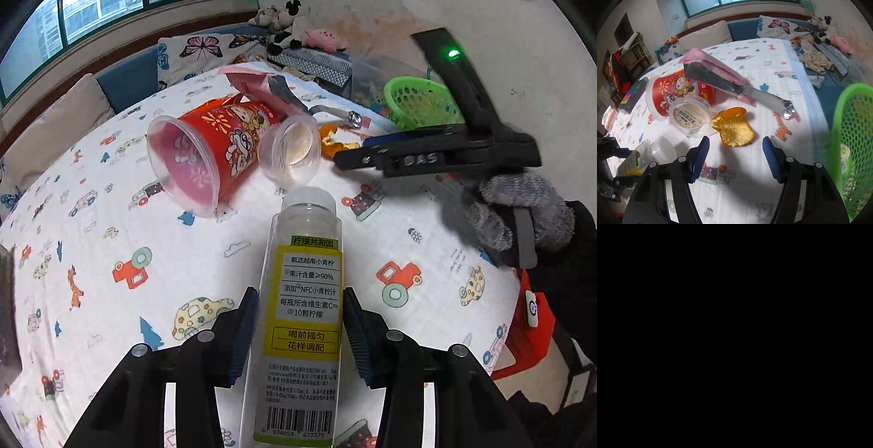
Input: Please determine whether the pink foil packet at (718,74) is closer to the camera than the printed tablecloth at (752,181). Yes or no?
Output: no
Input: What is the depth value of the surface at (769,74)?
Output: approx. 8.0in
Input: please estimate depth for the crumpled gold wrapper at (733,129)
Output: approx. 5.1in
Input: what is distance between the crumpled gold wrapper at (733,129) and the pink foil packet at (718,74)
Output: approx. 2.9in
